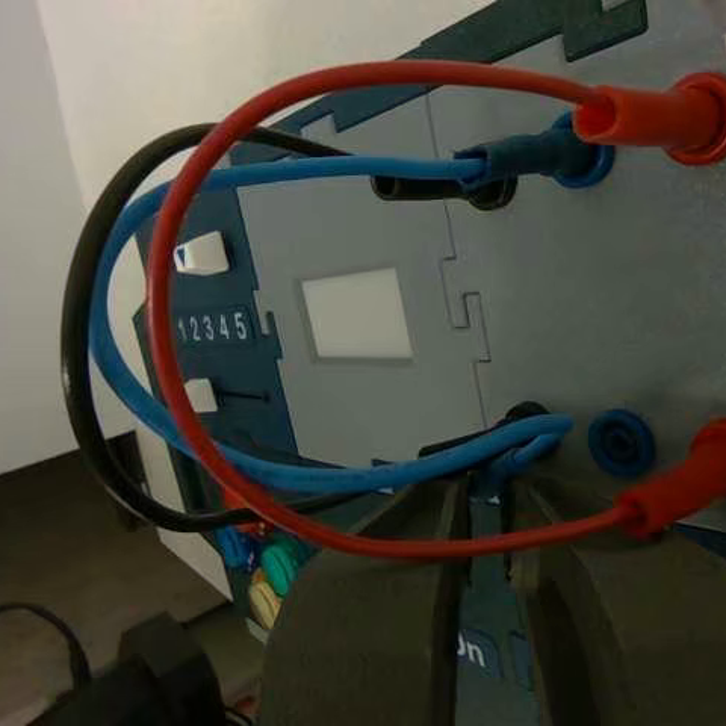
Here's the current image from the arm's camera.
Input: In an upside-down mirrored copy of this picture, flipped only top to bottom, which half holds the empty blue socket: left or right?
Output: right
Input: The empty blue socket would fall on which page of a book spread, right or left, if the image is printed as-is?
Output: right
